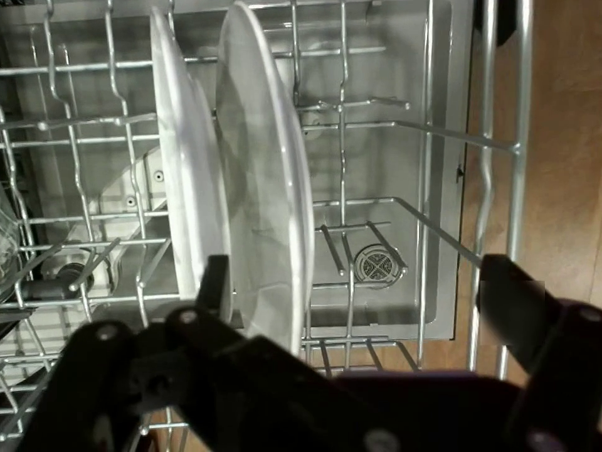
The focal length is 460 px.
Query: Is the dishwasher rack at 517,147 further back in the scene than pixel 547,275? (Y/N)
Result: N
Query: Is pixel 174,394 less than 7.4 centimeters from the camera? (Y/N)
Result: N
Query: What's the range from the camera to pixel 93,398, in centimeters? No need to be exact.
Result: Roughly 8 centimeters.
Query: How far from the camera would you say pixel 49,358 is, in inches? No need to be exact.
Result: Maybe 14 inches.
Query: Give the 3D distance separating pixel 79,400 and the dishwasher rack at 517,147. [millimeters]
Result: It comes to 177 millimeters.
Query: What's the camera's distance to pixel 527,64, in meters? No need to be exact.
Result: Somewhere near 0.18 meters.
